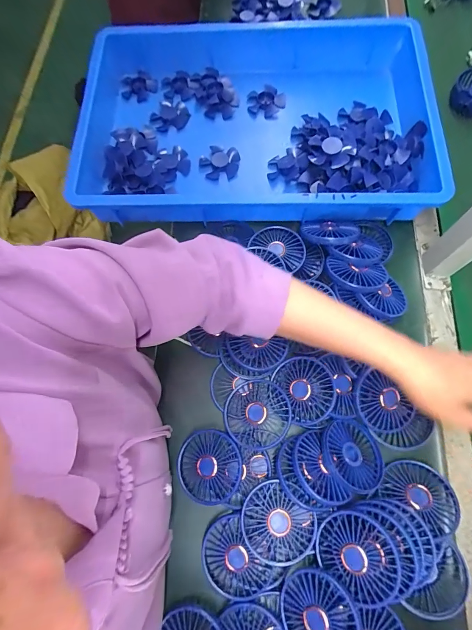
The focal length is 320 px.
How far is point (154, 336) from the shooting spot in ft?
1.02

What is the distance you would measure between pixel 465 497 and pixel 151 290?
45.5 centimetres

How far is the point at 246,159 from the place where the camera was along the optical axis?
1.866 feet

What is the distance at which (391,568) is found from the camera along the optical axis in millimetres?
333

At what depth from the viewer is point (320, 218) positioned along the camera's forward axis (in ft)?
1.68

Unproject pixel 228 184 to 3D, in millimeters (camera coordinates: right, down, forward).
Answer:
(-13, -226, 564)

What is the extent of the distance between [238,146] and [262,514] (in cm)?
56.5

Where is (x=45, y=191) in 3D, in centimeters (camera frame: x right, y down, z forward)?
(-60.8, -39.4, 103.6)

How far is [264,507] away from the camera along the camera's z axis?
1.297 ft

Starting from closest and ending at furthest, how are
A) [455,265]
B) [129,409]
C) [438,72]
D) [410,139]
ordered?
[129,409] < [455,265] < [410,139] < [438,72]

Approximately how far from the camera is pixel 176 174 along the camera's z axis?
1.839 feet

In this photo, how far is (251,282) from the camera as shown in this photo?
327mm

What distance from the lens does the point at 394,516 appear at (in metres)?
0.36

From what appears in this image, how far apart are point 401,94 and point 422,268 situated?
386 mm

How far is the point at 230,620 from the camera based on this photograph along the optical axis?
371mm

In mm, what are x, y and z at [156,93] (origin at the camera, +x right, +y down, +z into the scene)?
(-147, -410, 603)

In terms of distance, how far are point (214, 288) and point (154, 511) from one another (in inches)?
9.06

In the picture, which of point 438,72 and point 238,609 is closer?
point 238,609

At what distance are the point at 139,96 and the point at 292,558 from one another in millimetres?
772

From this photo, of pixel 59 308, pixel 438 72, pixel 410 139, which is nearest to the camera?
pixel 59 308

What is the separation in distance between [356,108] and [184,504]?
2.423 ft

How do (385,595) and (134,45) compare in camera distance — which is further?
(134,45)

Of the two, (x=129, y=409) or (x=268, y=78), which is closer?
(x=129, y=409)
